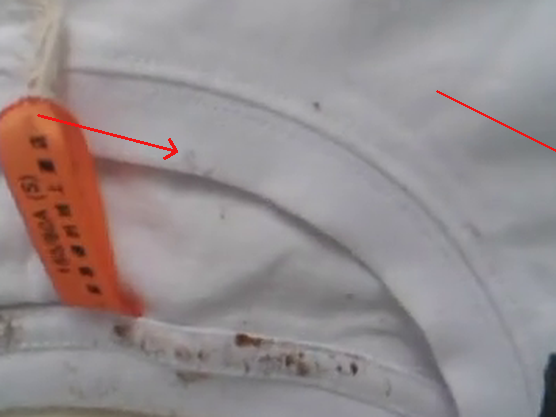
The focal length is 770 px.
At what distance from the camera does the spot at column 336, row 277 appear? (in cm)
around 16 cm
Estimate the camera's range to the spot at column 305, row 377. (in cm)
around 17 cm
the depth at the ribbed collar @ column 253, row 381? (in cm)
around 17 cm
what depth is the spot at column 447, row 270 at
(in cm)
around 16 cm
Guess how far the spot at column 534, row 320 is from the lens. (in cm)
around 17 cm
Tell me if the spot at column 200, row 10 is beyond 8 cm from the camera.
yep
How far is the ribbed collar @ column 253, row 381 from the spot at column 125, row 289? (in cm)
around 4 cm
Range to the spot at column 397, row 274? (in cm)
around 16 cm
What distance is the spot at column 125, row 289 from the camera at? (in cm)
around 16 cm
